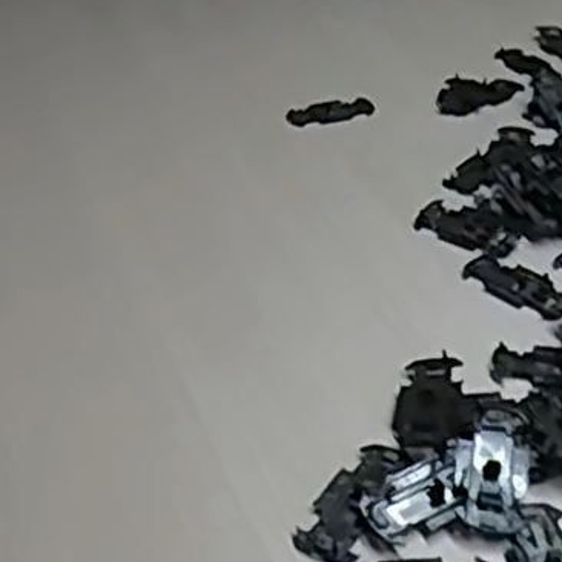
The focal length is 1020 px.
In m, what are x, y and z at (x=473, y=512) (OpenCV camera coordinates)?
(0.079, 0.094, 0.428)

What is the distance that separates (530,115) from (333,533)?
42.3 centimetres

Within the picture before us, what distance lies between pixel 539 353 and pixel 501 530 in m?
0.12

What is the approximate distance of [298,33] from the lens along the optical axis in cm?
109.9

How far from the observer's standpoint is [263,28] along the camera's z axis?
116.7 centimetres

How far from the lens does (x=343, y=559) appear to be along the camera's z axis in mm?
414

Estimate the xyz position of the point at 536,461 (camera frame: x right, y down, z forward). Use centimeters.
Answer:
(11.0, 7.7, 44.7)

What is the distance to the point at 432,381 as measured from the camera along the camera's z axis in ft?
1.61

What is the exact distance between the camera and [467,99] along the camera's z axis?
776 mm

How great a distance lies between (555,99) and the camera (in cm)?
73.7

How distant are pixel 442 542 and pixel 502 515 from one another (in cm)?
2.8

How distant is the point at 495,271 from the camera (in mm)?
580

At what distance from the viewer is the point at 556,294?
0.56 metres

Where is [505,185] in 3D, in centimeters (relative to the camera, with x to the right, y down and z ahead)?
(14.0, -6.0, 63.3)

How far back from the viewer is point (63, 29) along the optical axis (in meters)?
1.17

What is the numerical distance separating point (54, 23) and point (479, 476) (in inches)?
34.89
